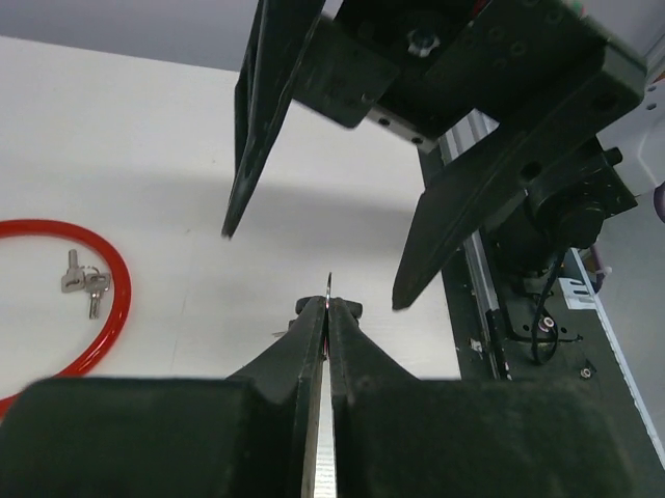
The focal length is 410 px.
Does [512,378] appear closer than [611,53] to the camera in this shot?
No

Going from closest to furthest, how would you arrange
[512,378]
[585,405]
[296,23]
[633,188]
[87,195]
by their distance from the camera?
[585,405]
[296,23]
[633,188]
[512,378]
[87,195]

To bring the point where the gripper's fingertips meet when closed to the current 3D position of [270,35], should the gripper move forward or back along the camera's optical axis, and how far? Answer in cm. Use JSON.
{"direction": "back", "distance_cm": 1.8}

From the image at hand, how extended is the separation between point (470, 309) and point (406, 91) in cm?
27.8

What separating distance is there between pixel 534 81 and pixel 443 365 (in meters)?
0.258

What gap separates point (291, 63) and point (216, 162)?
32.0 cm

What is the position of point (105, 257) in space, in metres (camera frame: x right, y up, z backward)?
(-0.194, -0.003, -0.339)

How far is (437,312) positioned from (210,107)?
352 mm

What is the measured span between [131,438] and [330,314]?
93 mm

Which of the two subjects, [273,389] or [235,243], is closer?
[273,389]

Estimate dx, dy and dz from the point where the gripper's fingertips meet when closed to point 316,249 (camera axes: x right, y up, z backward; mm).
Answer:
(-14, 24, -244)

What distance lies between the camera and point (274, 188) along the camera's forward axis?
0.427m

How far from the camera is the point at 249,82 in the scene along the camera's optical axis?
0.552 ft

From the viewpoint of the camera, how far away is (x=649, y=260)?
18.58 inches

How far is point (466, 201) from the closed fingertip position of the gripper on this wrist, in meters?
0.071

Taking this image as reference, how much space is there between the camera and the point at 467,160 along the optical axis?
17.9 cm

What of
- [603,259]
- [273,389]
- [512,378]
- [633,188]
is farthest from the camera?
[603,259]

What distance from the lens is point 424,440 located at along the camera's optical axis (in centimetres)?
3.2

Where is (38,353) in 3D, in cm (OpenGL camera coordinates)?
(-21.9, -7.3, -29.5)

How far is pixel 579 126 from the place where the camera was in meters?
0.142

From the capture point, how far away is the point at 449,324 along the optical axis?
0.375 metres

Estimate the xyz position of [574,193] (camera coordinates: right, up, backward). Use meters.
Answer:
(0.188, 0.048, -0.314)

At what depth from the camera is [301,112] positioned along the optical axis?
506 millimetres

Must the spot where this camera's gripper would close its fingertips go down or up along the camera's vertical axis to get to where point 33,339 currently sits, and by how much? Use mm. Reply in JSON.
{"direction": "down", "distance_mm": 46}

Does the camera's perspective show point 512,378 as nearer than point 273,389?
No

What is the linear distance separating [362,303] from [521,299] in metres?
0.159

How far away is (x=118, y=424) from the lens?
0.033 m
